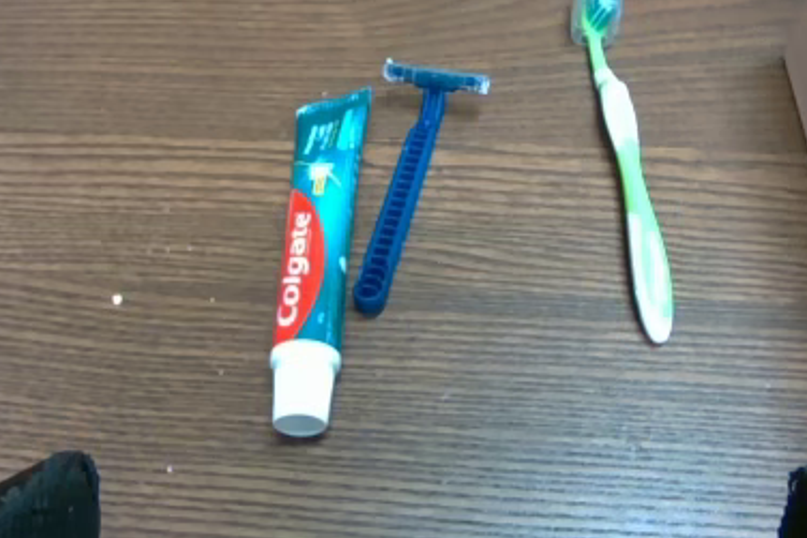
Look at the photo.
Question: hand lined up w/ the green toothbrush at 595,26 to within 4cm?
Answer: no

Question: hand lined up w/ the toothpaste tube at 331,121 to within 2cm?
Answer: no

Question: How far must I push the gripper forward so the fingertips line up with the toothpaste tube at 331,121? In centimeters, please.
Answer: roughly 19.1cm

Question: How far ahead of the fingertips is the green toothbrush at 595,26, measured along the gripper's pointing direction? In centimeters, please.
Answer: roughly 25.1cm

